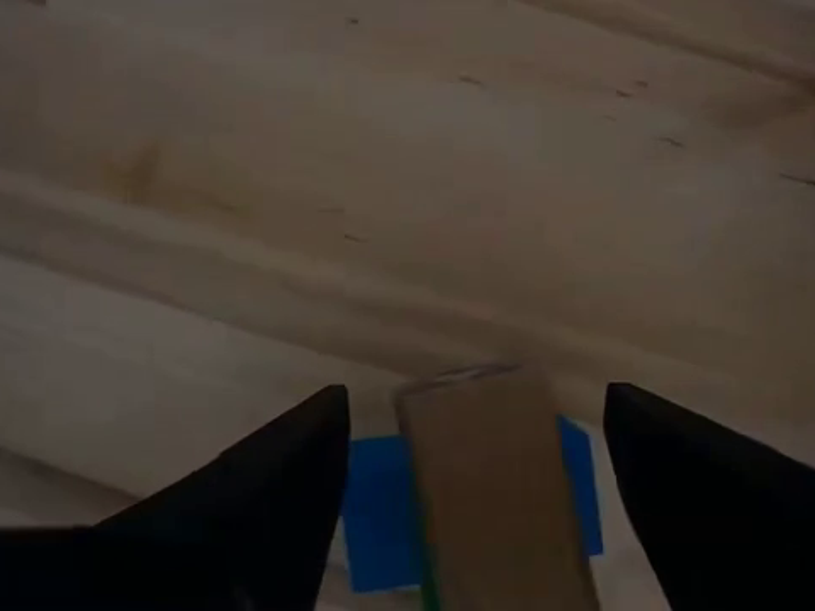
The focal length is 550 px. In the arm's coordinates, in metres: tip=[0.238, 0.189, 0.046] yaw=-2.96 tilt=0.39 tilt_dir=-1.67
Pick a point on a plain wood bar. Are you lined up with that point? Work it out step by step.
Plain wood bar: pixel (486, 476)
Spot straight below the gripper: (481, 406)
Error right in the image ≈ -0.004 m
Error up in the image ≈ -0.008 m
Image right, in the arm's axes = (cos(yaw), sin(yaw)) = (cos(-2.96), sin(-2.96)) = (-0.984, -0.181)
Image up, in the arm's axes = (-sin(yaw), cos(yaw)) = (0.181, -0.984)
Move = error right × image right + error up × image up = -0.004 × (-0.984, -0.181) + (-0.008) × (0.181, -0.984) = (0.002, 0.009) m
Target = tip + move = (0.238, 0.189) + (0.002, 0.009) = (0.240, 0.198) m
Distance to move = √(0.002² + 0.009²) = 0.009 m
Lined up (within 0.02 m)? 0.009 < 0.02, so yes
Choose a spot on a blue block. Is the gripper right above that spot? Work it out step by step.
Blue block: pixel (367, 511)
Spot straight below the gripper: (481, 406)
Error right in the image ≈ -0.022 m
Error up in the image ≈ -0.028 m
Image right, in the arm's axes = (cos(yaw), sin(yaw)) = (cos(-2.96), sin(-2.96)) = (-0.984, -0.181)
Image up, in the arm's axes = (-sin(yaw), cos(yaw)) = (0.181, -0.984)
Move = error right × image right + error up × image up = -0.022 × (-0.984, -0.181) + (-0.028) × (0.181, -0.984) = (0.017, 0.032) m
Target = tip + move = (0.238, 0.189) + (0.017, 0.032) = (0.255, 0.221) m
Distance to move = √(0.017² + 0.032²) = 0.036 m
Lined up (within 0.02 m)? 0.036 ≥ 0.02, so no
